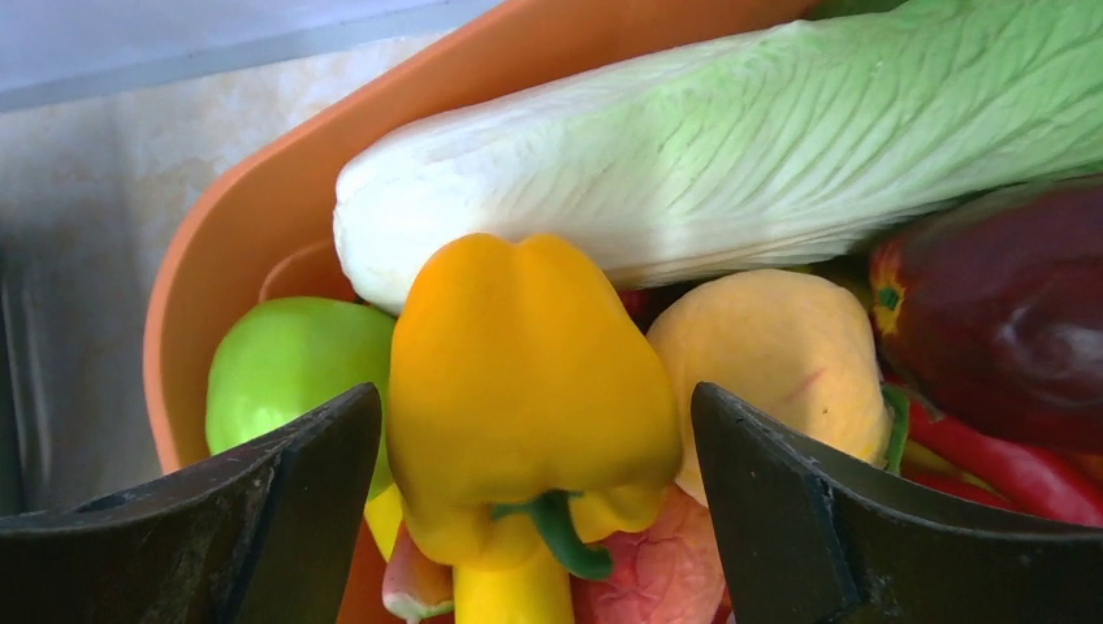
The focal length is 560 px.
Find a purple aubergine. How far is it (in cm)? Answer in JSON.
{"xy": [1008, 317], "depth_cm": 13.2}
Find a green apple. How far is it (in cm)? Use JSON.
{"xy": [288, 367], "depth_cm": 17.9}
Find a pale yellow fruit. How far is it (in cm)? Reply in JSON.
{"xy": [777, 350], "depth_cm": 14.6}
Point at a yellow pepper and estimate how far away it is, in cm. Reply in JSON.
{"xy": [522, 350], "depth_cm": 13.1}
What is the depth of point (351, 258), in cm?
19.0
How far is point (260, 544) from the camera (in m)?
0.084
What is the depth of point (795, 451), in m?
0.096
